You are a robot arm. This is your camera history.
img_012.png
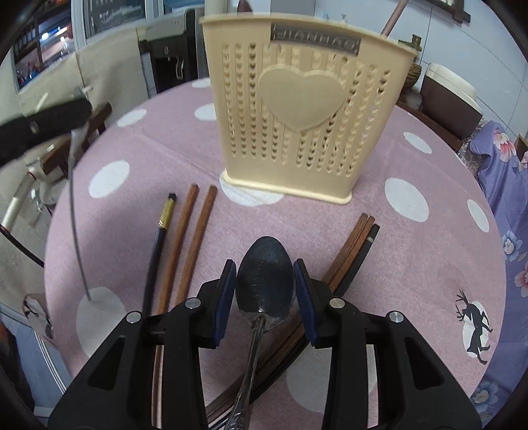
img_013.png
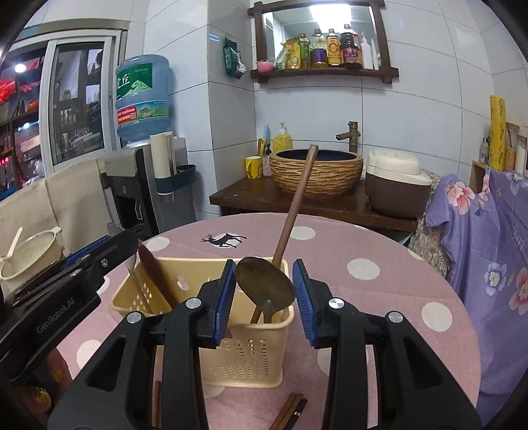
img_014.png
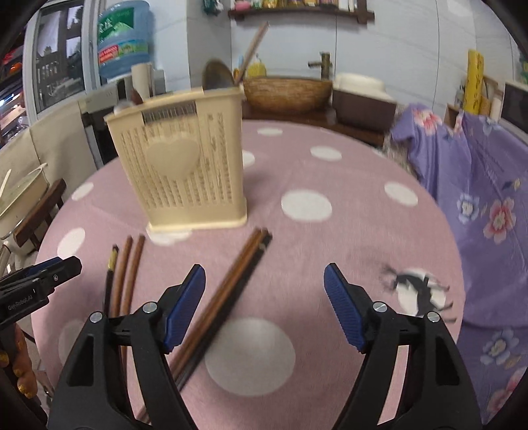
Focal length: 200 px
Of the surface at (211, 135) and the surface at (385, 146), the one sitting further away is the surface at (385, 146).
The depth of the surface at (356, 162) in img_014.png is 38.5 centimetres.
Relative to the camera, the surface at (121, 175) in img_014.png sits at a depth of 36.7 centimetres.
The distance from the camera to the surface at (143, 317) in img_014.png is 6.2 centimetres.
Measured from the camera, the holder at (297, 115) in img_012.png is 13.0 centimetres away.
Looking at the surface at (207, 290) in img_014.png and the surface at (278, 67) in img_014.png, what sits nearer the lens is the surface at (207, 290) in img_014.png.
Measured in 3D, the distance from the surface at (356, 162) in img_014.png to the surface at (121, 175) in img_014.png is 51.2 centimetres.
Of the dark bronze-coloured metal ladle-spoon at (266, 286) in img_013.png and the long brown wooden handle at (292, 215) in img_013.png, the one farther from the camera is the long brown wooden handle.
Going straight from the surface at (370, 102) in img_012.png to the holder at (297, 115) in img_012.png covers 5.3 centimetres.
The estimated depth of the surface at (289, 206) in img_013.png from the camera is 68.2 centimetres.
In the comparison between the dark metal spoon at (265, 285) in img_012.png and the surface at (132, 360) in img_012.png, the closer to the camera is the surface at (132, 360) in img_012.png.
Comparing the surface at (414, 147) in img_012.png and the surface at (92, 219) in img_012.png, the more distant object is the surface at (414, 147) in img_012.png.
